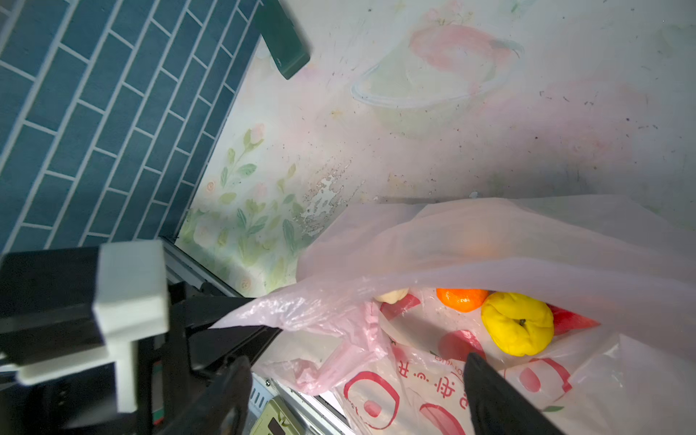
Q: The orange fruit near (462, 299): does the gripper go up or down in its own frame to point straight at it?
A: You'd move down.
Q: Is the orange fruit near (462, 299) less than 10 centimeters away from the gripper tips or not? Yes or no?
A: No.
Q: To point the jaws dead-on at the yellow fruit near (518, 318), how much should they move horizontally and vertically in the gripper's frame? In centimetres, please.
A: The gripper should go 18 centimeters right and 11 centimeters down.
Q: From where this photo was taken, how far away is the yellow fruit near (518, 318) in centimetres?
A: The depth is 26 centimeters.
